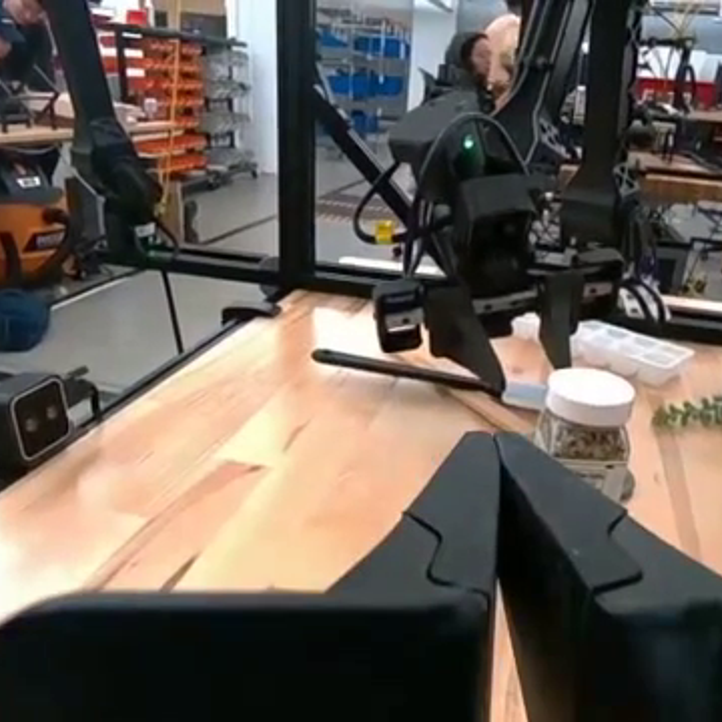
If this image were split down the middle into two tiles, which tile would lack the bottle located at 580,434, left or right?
Left.

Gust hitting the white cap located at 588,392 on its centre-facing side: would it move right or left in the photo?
Right.

